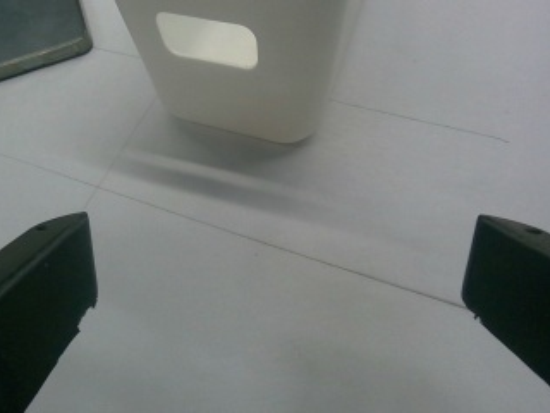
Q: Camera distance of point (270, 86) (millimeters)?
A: 156 millimeters.
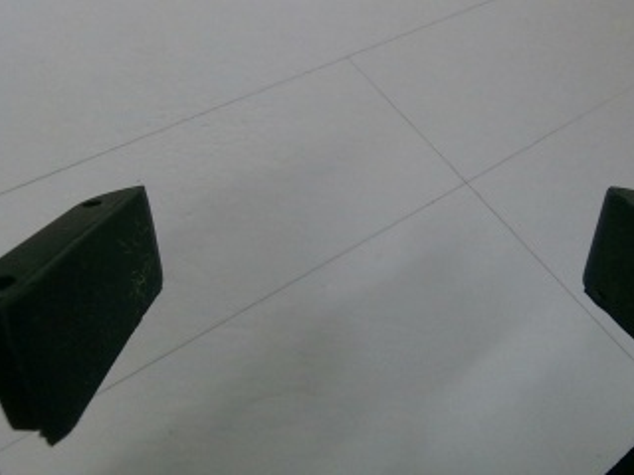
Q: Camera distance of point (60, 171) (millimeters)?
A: 180 millimeters.
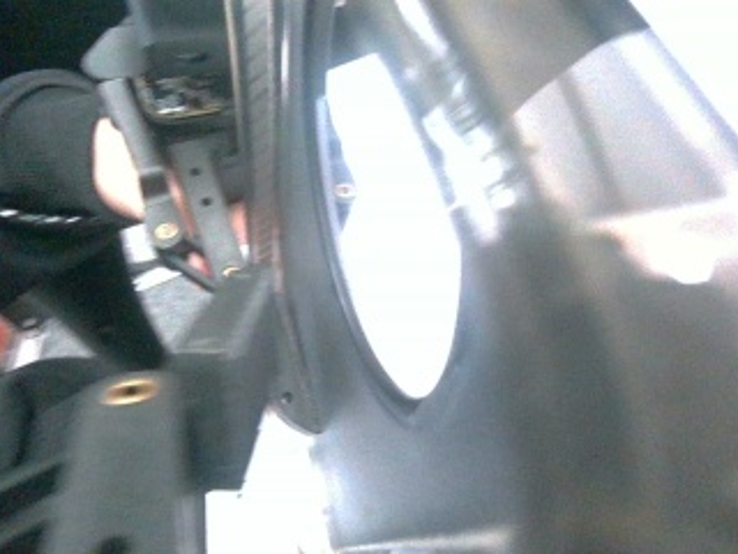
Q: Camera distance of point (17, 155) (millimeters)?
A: 239 millimeters.
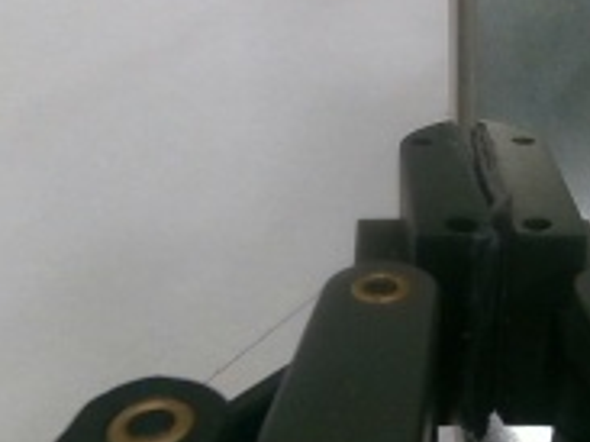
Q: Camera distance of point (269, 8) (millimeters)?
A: 294 millimeters.
